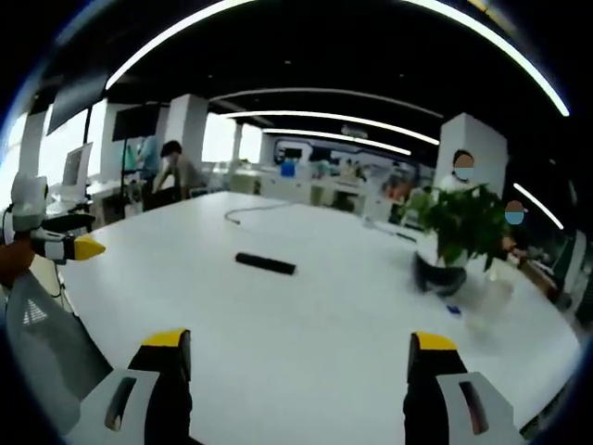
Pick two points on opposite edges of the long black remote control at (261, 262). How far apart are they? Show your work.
Actual size ~ 15.1 cm
Edges: (235, 256), (295, 270)
Size in pixels = sqrt((295 - 235)**2 + (270 - 256)**2) = 62 px
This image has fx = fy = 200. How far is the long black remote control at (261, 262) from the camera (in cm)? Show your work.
Depth = focal length * actual size / size in pixels = 200 * 15.1 / 62 = 48.7 cm
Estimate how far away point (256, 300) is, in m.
0.35
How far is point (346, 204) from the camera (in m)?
3.23
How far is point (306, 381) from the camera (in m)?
0.20
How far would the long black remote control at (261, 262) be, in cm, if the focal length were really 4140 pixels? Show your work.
Depth = focal length * actual size / size in pixels = 4140 * 15.1 / 62 = 1008.3 cm
